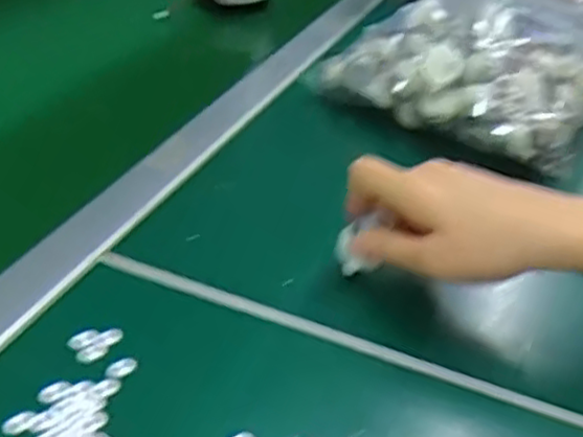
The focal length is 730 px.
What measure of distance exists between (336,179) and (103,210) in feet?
0.772

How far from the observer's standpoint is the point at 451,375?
0.408 metres

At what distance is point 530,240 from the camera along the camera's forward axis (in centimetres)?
38.5

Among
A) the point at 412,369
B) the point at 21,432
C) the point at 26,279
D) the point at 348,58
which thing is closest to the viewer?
the point at 21,432

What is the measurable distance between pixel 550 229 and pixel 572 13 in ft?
1.187

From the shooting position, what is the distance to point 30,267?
498 millimetres

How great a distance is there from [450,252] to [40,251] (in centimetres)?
28.0

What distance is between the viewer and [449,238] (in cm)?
39.9

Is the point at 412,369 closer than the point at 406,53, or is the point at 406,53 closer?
the point at 412,369

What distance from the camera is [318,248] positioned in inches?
27.33

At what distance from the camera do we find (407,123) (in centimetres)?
63.0

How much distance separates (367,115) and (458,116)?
0.093 metres

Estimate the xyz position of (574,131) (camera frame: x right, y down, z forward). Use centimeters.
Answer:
(23.3, -7.2, 59.2)

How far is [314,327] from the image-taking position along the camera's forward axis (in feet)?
1.421

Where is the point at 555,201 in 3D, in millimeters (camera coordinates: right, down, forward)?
(144, -9, 392)

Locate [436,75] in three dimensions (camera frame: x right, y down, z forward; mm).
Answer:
(119, -117, 593)

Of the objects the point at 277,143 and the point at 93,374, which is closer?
the point at 93,374

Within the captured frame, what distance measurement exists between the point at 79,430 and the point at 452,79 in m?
0.391

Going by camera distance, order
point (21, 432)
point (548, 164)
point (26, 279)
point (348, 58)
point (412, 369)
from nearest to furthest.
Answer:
point (21, 432)
point (412, 369)
point (26, 279)
point (548, 164)
point (348, 58)

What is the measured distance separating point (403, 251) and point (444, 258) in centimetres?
2.5

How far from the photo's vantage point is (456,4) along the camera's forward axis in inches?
25.75

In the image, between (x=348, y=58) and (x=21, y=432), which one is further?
(x=348, y=58)

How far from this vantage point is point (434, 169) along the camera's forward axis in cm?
42.4
